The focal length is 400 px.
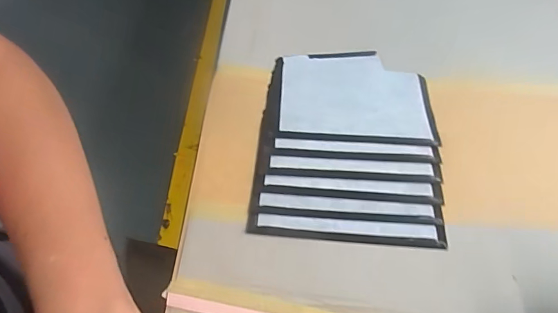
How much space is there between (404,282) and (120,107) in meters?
2.693

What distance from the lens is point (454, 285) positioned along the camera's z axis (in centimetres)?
32.1

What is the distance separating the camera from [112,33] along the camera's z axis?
2.595 metres

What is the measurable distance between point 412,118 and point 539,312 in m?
0.201

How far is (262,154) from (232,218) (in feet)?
0.235

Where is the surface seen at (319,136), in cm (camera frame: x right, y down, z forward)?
(4.1, -2.0, 39.5)

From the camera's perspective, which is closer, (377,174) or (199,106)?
(377,174)

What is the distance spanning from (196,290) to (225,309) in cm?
2.8

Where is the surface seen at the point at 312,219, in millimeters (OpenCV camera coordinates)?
(30, 56, 349)

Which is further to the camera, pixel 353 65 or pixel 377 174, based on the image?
pixel 353 65

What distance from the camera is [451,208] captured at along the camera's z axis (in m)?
0.403

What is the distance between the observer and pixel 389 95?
431 mm

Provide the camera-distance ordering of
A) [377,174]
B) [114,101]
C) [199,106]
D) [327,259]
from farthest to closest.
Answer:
[114,101] > [199,106] > [377,174] > [327,259]

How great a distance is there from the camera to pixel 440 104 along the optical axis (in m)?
0.431

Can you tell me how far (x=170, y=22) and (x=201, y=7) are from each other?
0.244 metres

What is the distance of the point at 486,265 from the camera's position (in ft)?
1.086

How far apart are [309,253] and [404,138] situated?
0.153m

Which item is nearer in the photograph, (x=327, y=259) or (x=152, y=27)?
(x=327, y=259)

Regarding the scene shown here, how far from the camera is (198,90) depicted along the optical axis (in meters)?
1.410

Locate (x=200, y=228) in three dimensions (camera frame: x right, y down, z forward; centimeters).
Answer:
(-6.8, 6.2, 34.5)

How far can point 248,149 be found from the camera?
39.3cm

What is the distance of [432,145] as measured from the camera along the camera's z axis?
1.282 feet

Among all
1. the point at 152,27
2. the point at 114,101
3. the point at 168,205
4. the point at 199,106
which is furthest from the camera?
the point at 114,101
